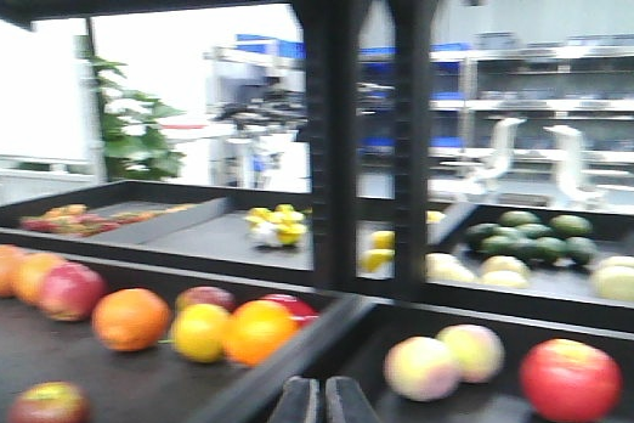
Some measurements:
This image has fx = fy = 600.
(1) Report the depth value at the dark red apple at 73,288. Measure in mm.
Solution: The distance from the camera to the dark red apple at 73,288 is 979 mm.
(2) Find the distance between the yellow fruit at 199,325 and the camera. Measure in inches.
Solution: The estimated depth of the yellow fruit at 199,325 from the camera is 32.3 in.
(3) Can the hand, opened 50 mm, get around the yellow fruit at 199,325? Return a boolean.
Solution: False
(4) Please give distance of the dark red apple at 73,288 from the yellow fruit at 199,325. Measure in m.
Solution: The 3D distance between the dark red apple at 73,288 and the yellow fruit at 199,325 comes to 0.287 m.
